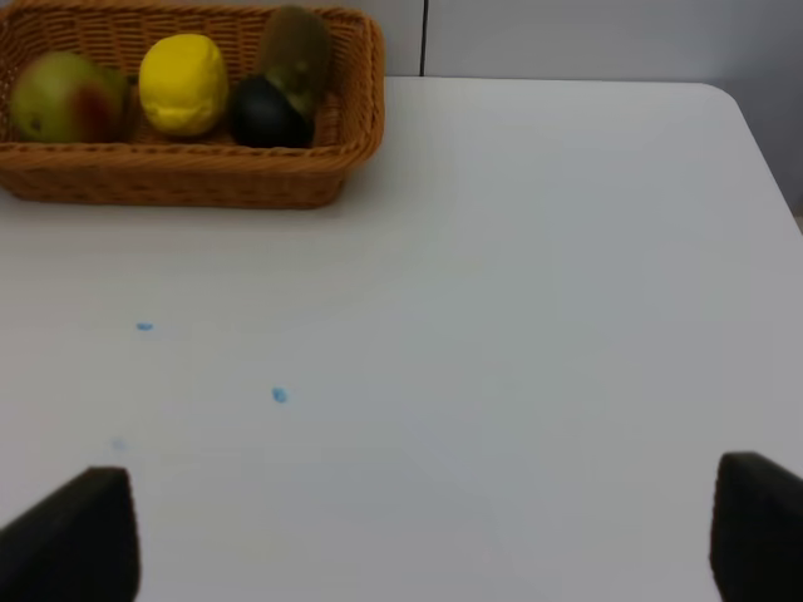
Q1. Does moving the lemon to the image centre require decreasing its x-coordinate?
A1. no

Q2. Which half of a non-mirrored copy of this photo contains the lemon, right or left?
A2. left

